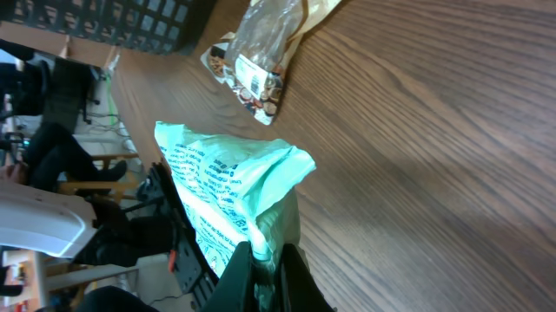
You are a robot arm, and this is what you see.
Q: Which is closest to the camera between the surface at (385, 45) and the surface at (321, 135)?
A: Looking at the surface at (385, 45) and the surface at (321, 135), what sits nearer the lens is the surface at (385, 45).
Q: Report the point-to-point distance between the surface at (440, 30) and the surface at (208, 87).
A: The distance of the surface at (440, 30) from the surface at (208, 87) is about 353mm.
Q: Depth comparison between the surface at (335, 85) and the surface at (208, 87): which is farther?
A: When the surface at (335, 85) and the surface at (208, 87) are compared by camera distance, the farther is the surface at (208, 87).
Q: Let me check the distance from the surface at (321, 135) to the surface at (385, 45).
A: From the surface at (321, 135) to the surface at (385, 45) it is 114mm.
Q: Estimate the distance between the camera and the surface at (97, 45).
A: Relative to the camera, the surface at (97, 45) sits at a depth of 783mm.
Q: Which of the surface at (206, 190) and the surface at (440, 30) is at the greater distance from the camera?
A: Checking the surface at (206, 190) against the surface at (440, 30), the farther from the camera turns out to be the surface at (440, 30).
